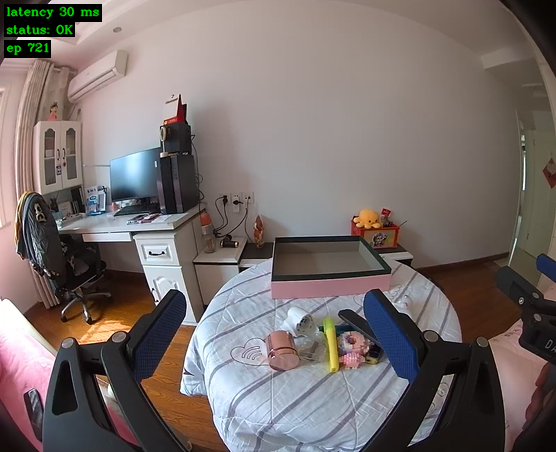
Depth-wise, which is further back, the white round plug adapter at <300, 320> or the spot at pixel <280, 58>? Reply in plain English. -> Probably the spot at pixel <280, 58>.
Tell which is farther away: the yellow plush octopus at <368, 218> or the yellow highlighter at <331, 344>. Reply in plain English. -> That would be the yellow plush octopus.
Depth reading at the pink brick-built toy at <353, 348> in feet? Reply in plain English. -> Maybe 0.9 ft.
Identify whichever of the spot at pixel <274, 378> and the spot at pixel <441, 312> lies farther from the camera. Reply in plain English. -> The spot at pixel <441, 312>, by depth.
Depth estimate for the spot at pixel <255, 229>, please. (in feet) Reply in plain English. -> Roughly 5.0 ft from the viewpoint.
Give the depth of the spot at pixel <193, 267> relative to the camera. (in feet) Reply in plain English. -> Around 4.3 ft.
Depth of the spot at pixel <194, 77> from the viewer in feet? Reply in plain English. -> It's roughly 4.2 ft from the lens.
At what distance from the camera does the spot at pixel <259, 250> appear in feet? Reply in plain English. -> Approximately 4.9 ft.
